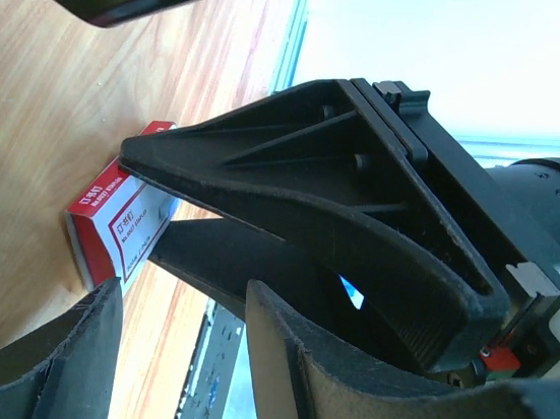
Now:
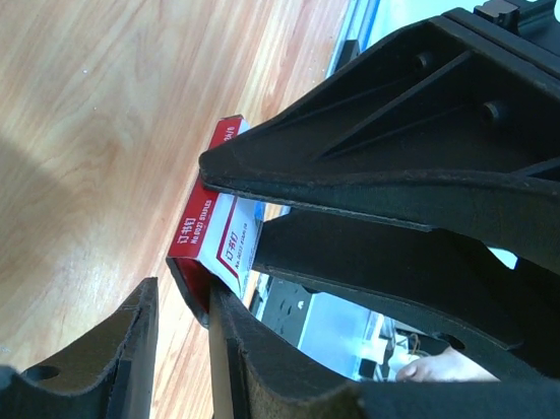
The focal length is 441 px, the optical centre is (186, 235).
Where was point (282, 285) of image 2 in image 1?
[222, 312]
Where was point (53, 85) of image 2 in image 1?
[74, 92]
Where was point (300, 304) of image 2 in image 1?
[238, 331]
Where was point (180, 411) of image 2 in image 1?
out of view
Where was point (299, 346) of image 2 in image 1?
[235, 372]
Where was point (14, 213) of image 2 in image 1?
[34, 213]
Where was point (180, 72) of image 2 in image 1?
[165, 98]
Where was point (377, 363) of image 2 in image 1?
hidden
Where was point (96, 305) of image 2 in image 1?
hidden
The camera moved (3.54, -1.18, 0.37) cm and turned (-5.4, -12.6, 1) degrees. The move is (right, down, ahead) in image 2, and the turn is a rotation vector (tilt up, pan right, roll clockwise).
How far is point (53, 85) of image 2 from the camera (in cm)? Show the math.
Same point in image 1: (74, 92)
Lens distortion: small
Without the rotation = (74, 92) rotated by (5.4, 12.6, -1) degrees = (168, 51)
Shift in x = 168 - 53 = 115 px
Pixels from centre = 168 - 186 = -18 px
Depth = (focal length * move right - pixels from centre * move ahead) / shift = (441 * 3.54 - (-18) * 0.37) / 115 = (1561.14 - (-6.66)) / 115 = 1567.8 / 115 = 13.6 cm
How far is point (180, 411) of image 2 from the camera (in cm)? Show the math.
Same point in image 1: out of view, so can't triangulate
Estimated depth: about 23.7 cm
